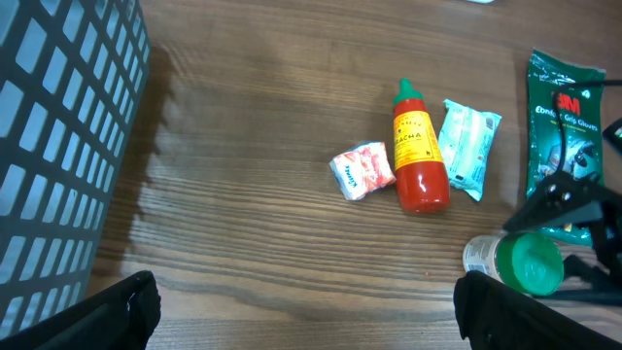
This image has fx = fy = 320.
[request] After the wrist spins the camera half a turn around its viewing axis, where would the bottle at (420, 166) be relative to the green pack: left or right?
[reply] Right.
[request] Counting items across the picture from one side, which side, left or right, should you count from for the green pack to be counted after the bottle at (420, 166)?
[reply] Left.
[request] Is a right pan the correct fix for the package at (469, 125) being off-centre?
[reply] Yes.
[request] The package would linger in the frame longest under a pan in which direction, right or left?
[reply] Right.
